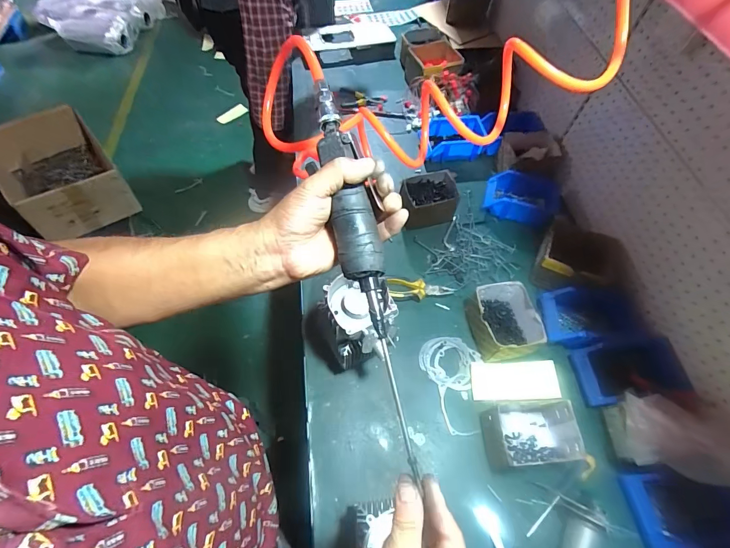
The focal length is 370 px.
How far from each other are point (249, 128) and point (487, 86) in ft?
4.355

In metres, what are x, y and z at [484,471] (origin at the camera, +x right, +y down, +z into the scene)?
(0.231, 0.381, 0.716)

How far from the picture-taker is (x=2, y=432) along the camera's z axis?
17.4cm

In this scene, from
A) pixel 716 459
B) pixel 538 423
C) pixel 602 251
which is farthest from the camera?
pixel 602 251

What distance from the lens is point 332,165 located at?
0.333 meters

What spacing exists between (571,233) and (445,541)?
776 mm

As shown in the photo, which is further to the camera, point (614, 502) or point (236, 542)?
point (614, 502)

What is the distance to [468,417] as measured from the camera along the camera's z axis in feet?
2.488

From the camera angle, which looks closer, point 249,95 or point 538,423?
point 538,423

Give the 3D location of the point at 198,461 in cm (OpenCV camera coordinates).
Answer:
(-13.4, 15.0, 29.7)

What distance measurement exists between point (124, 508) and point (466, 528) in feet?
2.139

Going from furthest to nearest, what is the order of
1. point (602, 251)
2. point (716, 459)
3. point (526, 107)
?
point (526, 107)
point (602, 251)
point (716, 459)

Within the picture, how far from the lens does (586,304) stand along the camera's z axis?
847mm

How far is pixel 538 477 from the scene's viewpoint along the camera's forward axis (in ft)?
2.316

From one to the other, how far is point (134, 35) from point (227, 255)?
268.1cm

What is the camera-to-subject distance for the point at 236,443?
0.360 metres

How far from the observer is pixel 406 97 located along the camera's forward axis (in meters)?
1.277

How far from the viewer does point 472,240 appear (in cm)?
99.0

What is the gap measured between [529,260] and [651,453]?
1.541ft

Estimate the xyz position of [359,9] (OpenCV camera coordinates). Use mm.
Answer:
(-21, -1070, 1503)

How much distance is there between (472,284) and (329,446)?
0.498 metres

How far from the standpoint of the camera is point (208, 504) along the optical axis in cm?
27.9

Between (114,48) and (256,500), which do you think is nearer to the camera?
(256,500)
